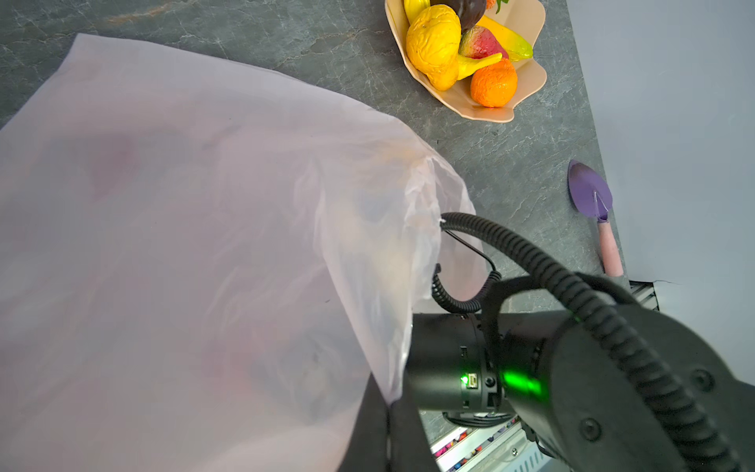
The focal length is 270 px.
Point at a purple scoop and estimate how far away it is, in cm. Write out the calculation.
Position in the image: (591, 197)
Edges: (580, 212), (595, 171)
Apparent size = √((595 − 580)² + (212 − 171)²) = 44 px
Actual size ≈ 7.6 cm
Distance from the camera = focal length × actual size / apparent size = 270 × 7.6 / 44 = 46.6 cm
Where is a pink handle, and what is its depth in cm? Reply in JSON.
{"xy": [609, 249], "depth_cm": 48.5}
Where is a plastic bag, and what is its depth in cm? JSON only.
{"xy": [221, 207], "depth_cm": 26.5}
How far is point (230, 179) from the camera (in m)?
0.269
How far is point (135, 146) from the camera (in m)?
0.246
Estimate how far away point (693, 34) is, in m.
0.413
